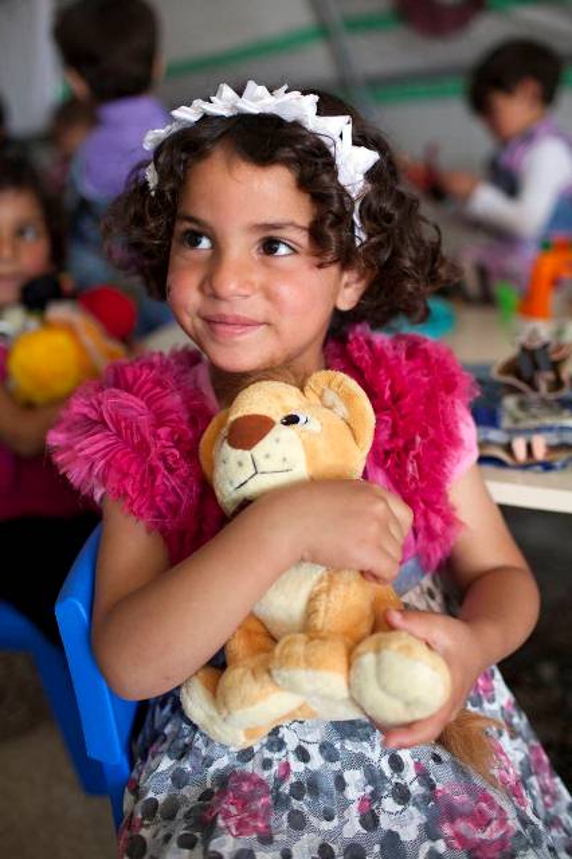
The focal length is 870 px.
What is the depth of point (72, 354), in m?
1.215
